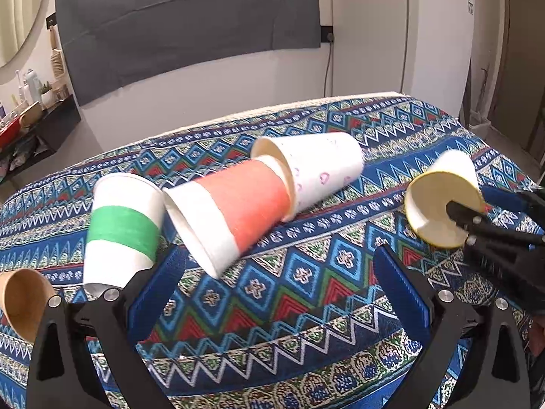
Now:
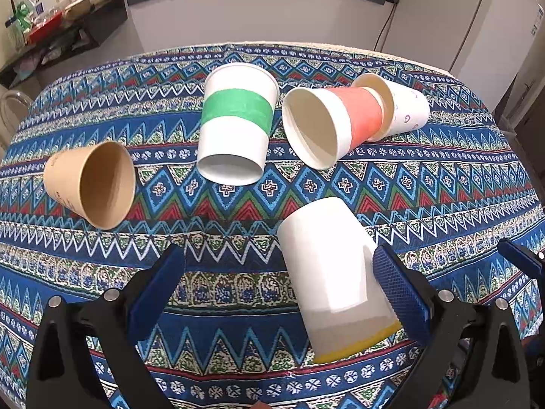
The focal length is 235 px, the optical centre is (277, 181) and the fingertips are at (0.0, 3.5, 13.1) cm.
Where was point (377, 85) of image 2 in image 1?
[274, 152]
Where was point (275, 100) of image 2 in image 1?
[161, 205]
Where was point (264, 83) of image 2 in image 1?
[142, 190]
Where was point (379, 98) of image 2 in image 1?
[279, 167]
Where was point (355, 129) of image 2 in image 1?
[237, 222]
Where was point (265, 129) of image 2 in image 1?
[138, 245]
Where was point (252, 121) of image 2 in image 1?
[119, 241]
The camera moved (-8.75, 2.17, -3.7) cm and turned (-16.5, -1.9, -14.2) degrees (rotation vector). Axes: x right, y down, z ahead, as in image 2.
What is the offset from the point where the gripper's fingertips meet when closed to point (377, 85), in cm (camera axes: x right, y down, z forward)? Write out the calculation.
Same point in image 1: (274, 152)
Lens distortion: too large to triangulate
Depth by eye ~ 20.9 cm
Right of the camera ~ 10.1 cm
Down from the camera ~ -9.7 cm
From the fingertips = (right, down, depth) - fingertips = (10.1, -9.7, 20.9) - (0.0, 3.5, 13.1) = (10.1, -13.2, 7.8) cm
Is that point where the fingertips would close? no
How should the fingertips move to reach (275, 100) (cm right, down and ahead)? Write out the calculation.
Same point in image 1: (161, 205)
Lens distortion: too large to triangulate
Depth by eye ~ 20.8 cm
Right of the camera ~ -0.2 cm
Down from the camera ~ -7.4 cm
From the fingertips = (right, down, depth) - fingertips = (-0.2, -7.4, 20.8) - (0.0, 3.5, 13.1) = (-0.2, -10.9, 7.7) cm
Is that point where the fingertips would close? no
